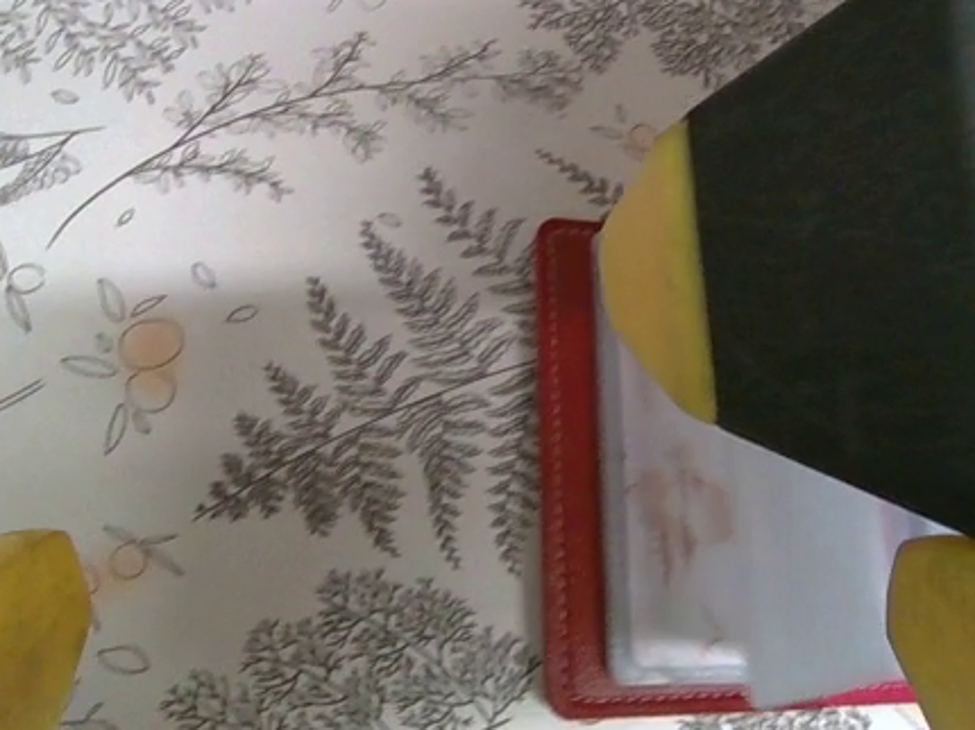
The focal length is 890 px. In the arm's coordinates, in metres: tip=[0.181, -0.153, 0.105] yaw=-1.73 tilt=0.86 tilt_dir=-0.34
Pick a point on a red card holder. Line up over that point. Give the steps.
Red card holder: at (583, 692)
Spot straight below the gripper: (427, 584)
Error right in the picture ≈ 0.030 m
Error up in the picture ≈ -0.021 m
Picture right, in the arm's axes = (cos(yaw), sin(yaw)) = (cos(-1.73), sin(-1.73)) = (-0.159, -0.987)
Picture up, in the arm's axes = (-sin(yaw), cos(yaw)) = (0.987, -0.159)
Move = error right × picture right + error up × picture up = 0.030 × (-0.159, -0.987) + (-0.021) × (0.987, -0.159) = (-0.025, -0.026) m
Goal = tip + move = (0.181, -0.153) + (-0.025, -0.026) = (0.156, -0.179) m
Distance to move = √((-0.025)² + (-0.026)²) = 0.036 m
Lined up before moving (within 0.02 m)? 0.036 ≥ 0.02, so no
